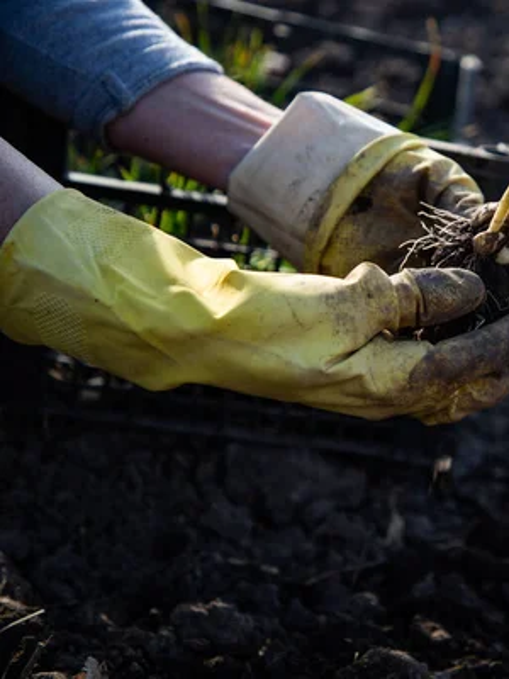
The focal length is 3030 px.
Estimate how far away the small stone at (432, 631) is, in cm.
155.4
